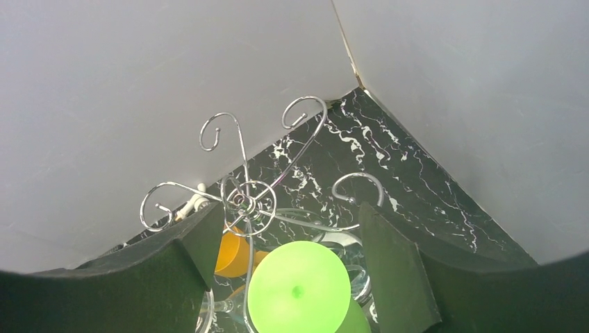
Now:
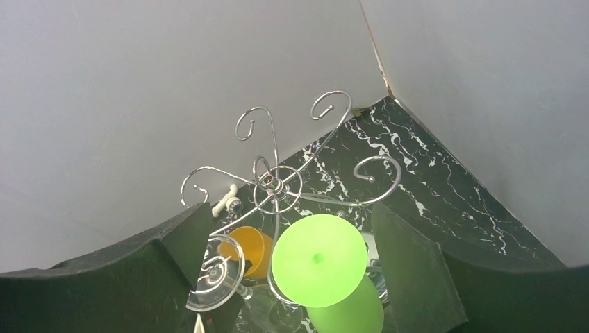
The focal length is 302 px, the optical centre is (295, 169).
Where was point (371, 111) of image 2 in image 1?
[342, 103]
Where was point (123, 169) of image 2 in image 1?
[75, 175]
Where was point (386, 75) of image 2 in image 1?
[355, 63]
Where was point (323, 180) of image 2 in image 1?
[295, 176]
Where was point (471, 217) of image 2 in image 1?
[443, 212]
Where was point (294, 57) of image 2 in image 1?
[260, 49]
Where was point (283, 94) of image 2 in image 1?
[249, 88]
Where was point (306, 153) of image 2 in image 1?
[276, 149]
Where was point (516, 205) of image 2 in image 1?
[486, 200]
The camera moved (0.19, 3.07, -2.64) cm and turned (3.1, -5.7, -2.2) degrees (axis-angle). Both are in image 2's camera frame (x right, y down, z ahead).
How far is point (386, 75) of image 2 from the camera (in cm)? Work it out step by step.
In image 1: (355, 63)
Lens distortion: small
Corrected for the turn = (355, 63) rotated by (-3.1, 5.7, 2.2) degrees = (389, 82)
Parallax in y = 82 − 75 = 7 px, too small to triangulate
Depth by eye ≈ 70.0 cm
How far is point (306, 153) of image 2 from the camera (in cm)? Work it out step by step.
In image 1: (276, 149)
Lens distortion: small
Corrected for the turn = (276, 149) rotated by (-3.1, 5.7, 2.2) degrees = (307, 165)
Parallax in y = 165 − 153 = 12 px
Pixels from centre = 165 − 169 = -4 px
Depth = (focal length × move down − pixels from centre × move ahead) ÷ parallax = (302 × 3.07 − (-4) × (-2.64)) ÷ 12 = (927.14 − 10.56) ÷ 12 = 916.58 ÷ 12 = 76.4 cm
